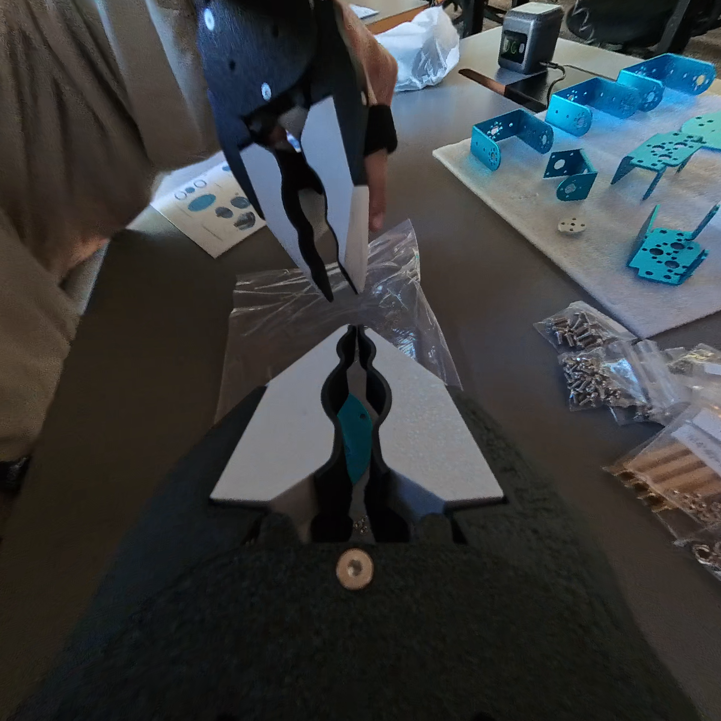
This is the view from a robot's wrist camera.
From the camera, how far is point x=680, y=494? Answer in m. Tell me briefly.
Relative to the camera, point x=680, y=494 sits at a depth of 0.140 metres.

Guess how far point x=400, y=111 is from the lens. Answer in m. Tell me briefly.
From the lens, point x=400, y=111 is about 0.459 metres away.

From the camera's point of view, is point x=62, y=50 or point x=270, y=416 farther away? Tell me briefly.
Of point x=270, y=416 and point x=62, y=50, the one sitting further away is point x=62, y=50.

